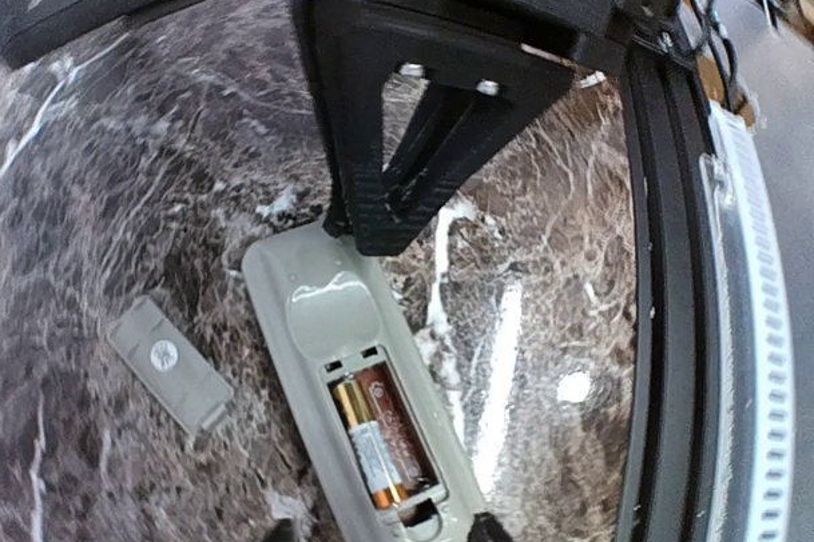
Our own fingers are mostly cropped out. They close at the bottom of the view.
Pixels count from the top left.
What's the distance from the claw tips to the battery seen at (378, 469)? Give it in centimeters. 4.5 cm.
